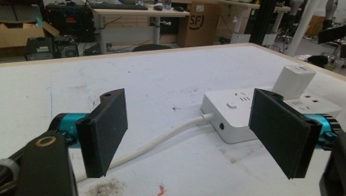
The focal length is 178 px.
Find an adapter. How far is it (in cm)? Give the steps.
Position in the image: (294, 80)
Opposite edges: (280, 73), (305, 88)
Apparent span = √((305 - 280)² + (88 - 73)²) = 29 px
Physical span ≈ 4.8 cm
Depth = focal length × physical span / apparent span = 178 × 4.8 / 29 = 29.5 cm
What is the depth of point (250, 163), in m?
0.212
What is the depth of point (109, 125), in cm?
7.8
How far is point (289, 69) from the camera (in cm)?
26.8
